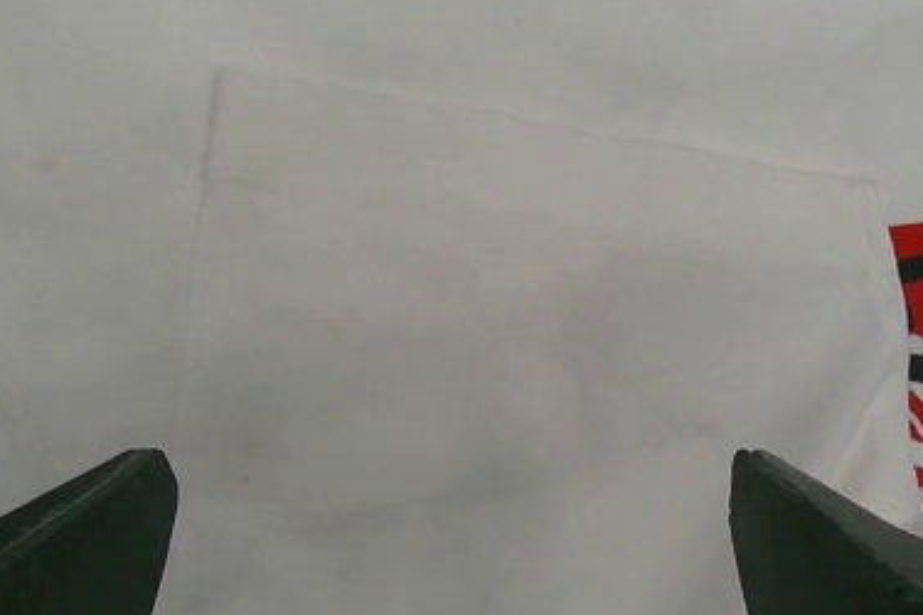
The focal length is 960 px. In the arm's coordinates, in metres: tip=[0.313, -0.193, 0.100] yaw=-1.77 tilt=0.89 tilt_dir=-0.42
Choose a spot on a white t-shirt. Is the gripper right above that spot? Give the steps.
White t-shirt: pixel (717, 6)
Where the gripper would land: (367, 418)
Offset right in the picture ≈ 0.094 m
Offset up in the picture ≈ 0.110 m
Picture right, in the arm's axes = (cos(yaw), sin(yaw)) = (cos(-1.77), sin(-1.77)) = (-0.198, -0.980)
Picture up, in the arm's axes = (-sin(yaw), cos(yaw)) = (0.980, -0.198)
Move = offset right × picture right + offset up × picture up = 0.094 × (-0.198, -0.980) + 0.110 × (0.980, -0.198) = (0.089, -0.114) m
Goal = tip + move = (0.313, -0.193) + (0.089, -0.114) = (0.402, -0.307) m
Distance to move = √(0.089² + (-0.114)²) = 0.145 m
Lined up (within 0.02 m)? 0.145 ≥ 0.02, so no
